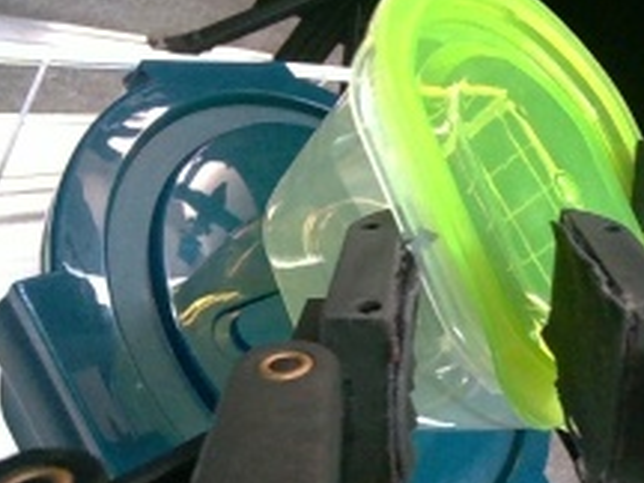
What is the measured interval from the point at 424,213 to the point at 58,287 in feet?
0.236

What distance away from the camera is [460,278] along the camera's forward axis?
96mm

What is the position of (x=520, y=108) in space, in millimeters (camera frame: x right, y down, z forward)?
(53, -36, 169)

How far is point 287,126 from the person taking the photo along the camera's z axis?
189 mm

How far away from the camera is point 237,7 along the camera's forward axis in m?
1.774

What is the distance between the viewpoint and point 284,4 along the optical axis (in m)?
1.407

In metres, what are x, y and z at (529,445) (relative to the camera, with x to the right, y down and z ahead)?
(0.058, 0.057, 0.174)

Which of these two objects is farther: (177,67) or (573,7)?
(573,7)

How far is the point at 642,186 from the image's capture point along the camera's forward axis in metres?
0.157

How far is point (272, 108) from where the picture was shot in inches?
7.48

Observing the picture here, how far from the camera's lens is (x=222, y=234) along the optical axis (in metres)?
0.158

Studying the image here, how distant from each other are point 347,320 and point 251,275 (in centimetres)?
7.2

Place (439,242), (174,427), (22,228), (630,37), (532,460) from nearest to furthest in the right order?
(439,242)
(174,427)
(532,460)
(22,228)
(630,37)

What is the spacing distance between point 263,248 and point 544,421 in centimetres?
7.7

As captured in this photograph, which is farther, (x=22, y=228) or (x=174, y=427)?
(x=22, y=228)

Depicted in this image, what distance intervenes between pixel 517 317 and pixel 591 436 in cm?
2.4

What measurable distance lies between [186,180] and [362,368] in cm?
9.2

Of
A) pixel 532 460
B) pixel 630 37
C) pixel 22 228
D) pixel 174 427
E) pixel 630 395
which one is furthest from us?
pixel 630 37

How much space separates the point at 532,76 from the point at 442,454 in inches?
4.01

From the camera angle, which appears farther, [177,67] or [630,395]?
[177,67]

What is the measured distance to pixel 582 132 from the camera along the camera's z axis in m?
0.168

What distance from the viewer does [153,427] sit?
12.5cm

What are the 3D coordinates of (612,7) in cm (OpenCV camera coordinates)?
(51.0, -41.4, 107.5)
